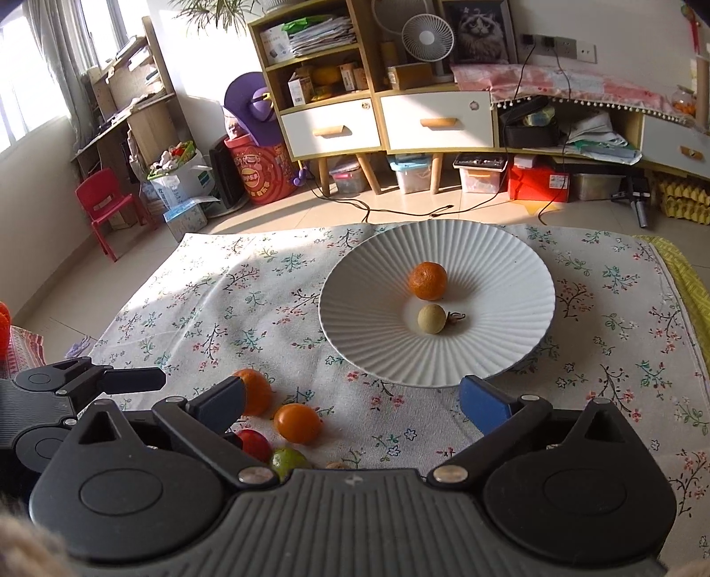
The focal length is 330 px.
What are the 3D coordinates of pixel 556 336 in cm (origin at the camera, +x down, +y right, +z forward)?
(3.0, 18.0, 25.0)

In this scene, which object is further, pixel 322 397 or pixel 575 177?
pixel 575 177

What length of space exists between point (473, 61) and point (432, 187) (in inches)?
20.98

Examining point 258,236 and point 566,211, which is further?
point 566,211

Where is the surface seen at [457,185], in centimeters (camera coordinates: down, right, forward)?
(-44.0, 39.9, 115.4)

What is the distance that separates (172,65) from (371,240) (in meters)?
1.799

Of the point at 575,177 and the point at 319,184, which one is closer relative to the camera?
the point at 575,177

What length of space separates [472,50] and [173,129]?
1617 mm

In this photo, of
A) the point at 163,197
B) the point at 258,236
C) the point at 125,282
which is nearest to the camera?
the point at 258,236

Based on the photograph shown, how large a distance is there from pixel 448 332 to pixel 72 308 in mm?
1859

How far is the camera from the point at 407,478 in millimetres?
56

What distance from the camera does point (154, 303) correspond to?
1.473 feet

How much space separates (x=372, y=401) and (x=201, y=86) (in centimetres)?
178.3

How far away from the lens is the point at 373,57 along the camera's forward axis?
2.916 ft

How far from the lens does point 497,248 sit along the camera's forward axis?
0.309m

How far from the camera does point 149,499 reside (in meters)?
0.042

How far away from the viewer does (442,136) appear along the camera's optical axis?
38.16 inches

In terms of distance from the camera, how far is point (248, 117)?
1145 mm

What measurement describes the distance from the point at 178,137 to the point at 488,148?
5.502 feet

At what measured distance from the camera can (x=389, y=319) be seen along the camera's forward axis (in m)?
0.307

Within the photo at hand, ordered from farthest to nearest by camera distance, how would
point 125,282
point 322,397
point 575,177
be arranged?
point 125,282 > point 575,177 > point 322,397

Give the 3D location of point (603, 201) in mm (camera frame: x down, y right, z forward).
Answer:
(-369, 920, 911)

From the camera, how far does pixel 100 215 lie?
1.488 m
